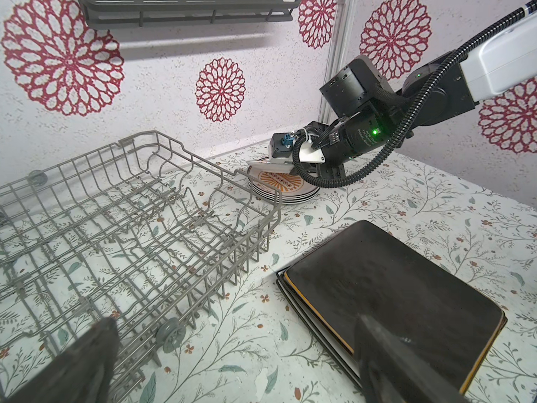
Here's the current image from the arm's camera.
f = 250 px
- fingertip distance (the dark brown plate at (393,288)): 34 centimetres
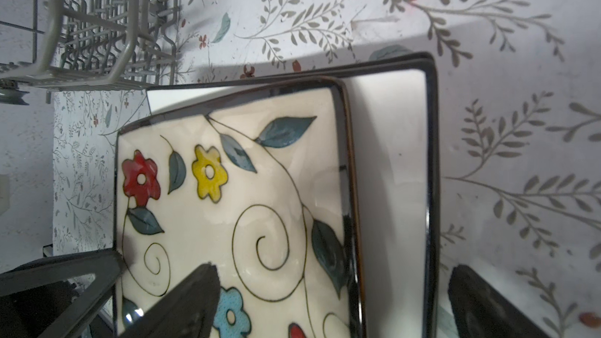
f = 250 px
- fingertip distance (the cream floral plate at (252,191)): 6 centimetres
